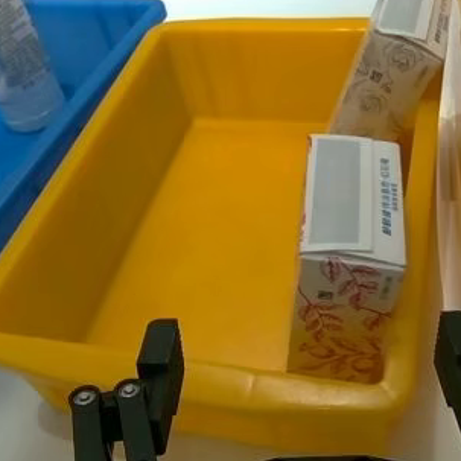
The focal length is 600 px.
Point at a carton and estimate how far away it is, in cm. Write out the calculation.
Pixel: (353, 242)
Edges: (300, 253), (406, 264)
Size in the image = sqrt((406 - 300)^2 + (264 - 253)^2) = 107 px
True size: about 3.3 cm
Depth = focal length * true size / size in the image = 600 * 3.3 / 107 = 18.5 cm
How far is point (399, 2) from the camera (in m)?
0.27
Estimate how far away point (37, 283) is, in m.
0.26
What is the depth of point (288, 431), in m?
0.23
